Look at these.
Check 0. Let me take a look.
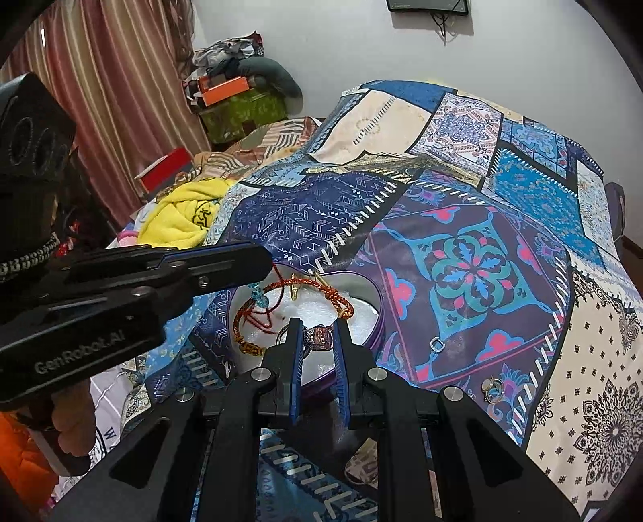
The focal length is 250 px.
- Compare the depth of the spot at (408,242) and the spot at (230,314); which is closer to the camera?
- the spot at (230,314)
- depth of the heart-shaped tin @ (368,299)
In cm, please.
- approximately 14.6 cm
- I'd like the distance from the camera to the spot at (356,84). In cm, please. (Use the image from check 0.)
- approximately 117.7 cm
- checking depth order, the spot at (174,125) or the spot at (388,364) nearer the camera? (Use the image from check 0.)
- the spot at (388,364)
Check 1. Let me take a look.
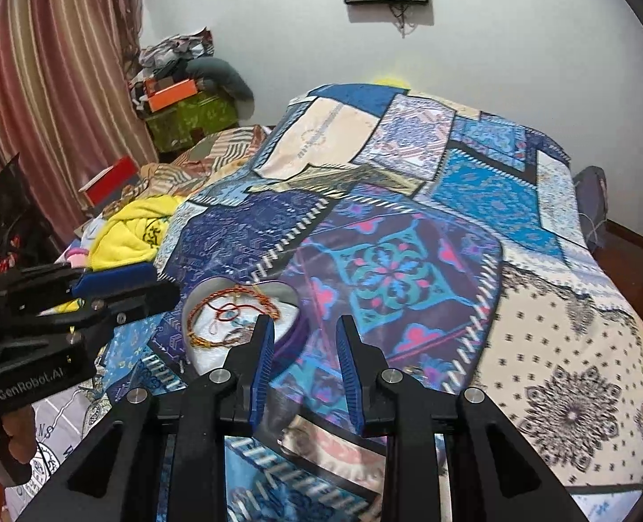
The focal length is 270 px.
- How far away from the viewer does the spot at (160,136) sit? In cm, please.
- approximately 140.3 cm
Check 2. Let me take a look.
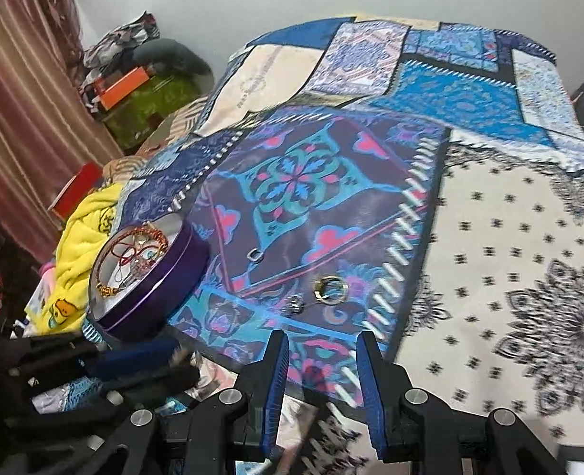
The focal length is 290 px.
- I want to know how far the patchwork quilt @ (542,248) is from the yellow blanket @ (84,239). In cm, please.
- approximately 66.0 cm
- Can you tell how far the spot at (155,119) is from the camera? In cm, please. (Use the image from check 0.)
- approximately 124.7 cm
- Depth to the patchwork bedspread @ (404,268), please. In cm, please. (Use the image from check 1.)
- approximately 24.5 cm
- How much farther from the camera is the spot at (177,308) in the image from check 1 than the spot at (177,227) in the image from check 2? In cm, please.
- 5.1 cm
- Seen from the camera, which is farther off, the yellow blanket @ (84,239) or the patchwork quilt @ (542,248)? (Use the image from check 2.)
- the yellow blanket
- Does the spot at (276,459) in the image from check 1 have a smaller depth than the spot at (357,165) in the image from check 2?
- yep
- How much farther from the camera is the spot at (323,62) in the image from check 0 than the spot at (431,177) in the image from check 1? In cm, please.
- 65.9 cm
